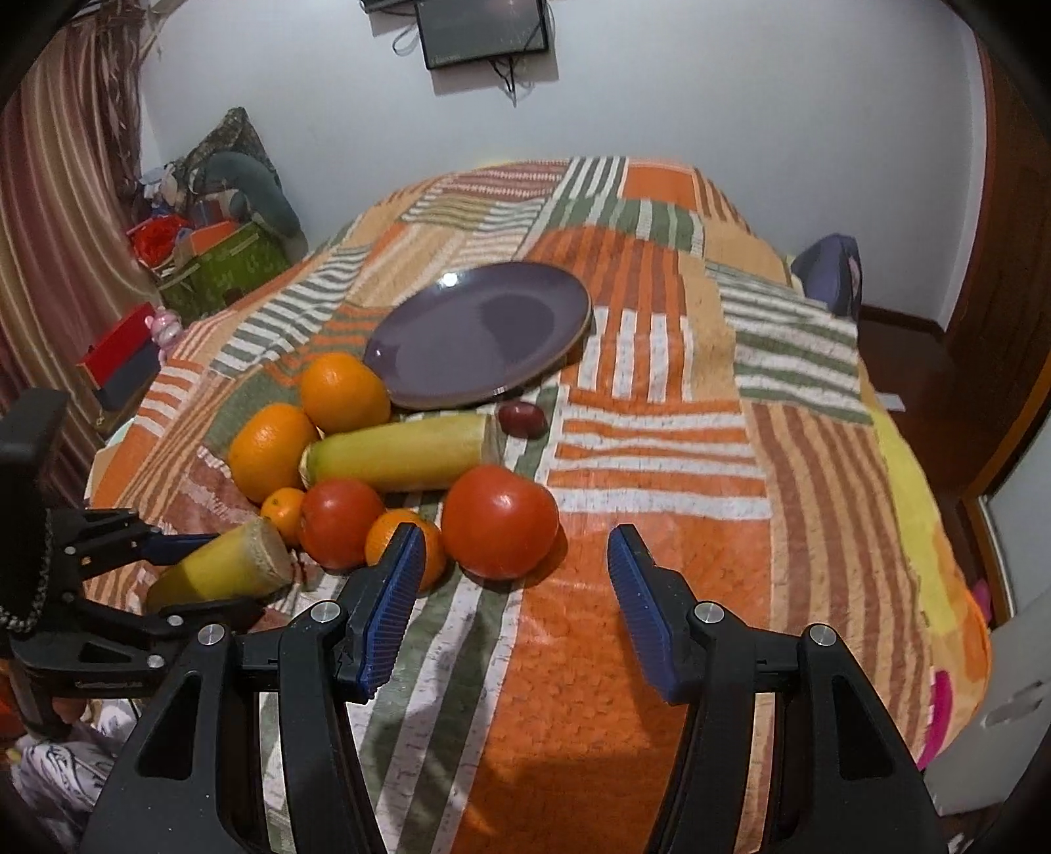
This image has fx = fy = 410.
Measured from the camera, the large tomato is 15.4 centimeters away.
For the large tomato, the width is 5.0 centimeters.
